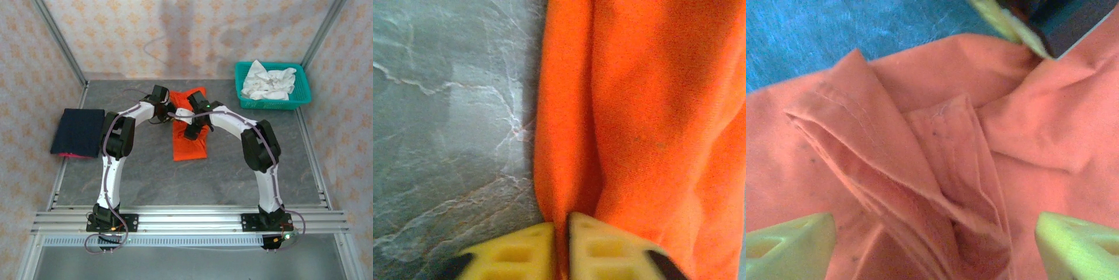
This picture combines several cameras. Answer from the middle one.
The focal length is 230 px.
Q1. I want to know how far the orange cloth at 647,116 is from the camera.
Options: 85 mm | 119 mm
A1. 85 mm

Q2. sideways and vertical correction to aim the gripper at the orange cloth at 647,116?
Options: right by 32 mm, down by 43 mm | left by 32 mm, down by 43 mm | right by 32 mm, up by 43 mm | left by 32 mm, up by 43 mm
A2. right by 32 mm, up by 43 mm

